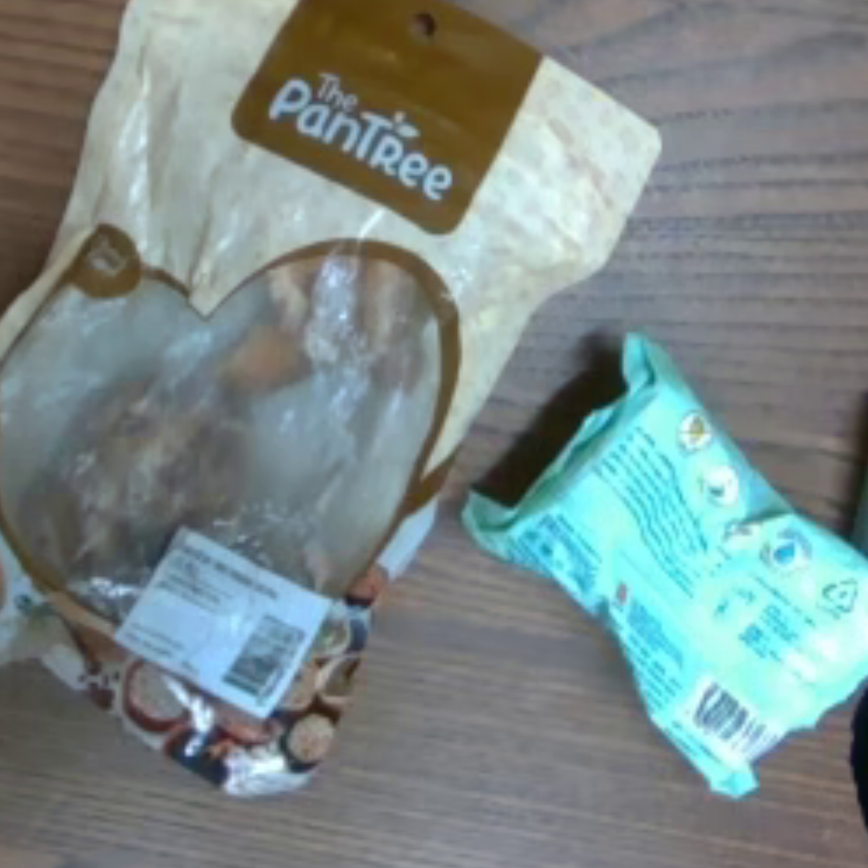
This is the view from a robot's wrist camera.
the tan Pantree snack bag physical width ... 0.129 m.
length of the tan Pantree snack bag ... 0.216 m.
